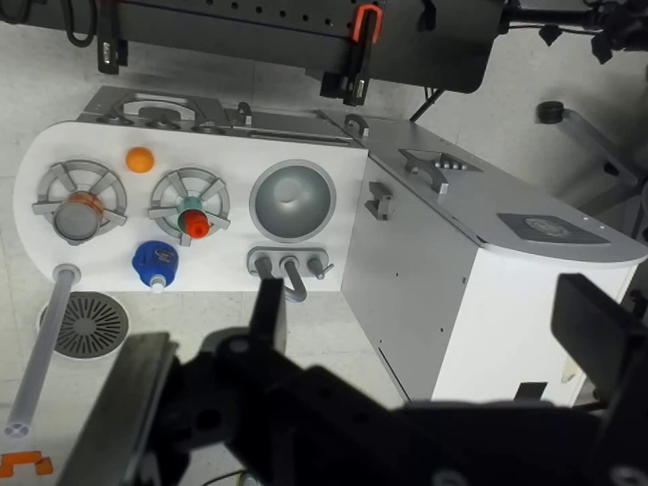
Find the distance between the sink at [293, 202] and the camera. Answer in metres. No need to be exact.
0.93

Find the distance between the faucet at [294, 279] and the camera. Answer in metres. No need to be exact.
0.89

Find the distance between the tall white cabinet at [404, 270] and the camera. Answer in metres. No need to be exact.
0.75

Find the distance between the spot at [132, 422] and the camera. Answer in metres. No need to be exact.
0.09

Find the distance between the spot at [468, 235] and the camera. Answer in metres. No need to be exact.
0.60

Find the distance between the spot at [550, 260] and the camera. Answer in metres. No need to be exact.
0.58

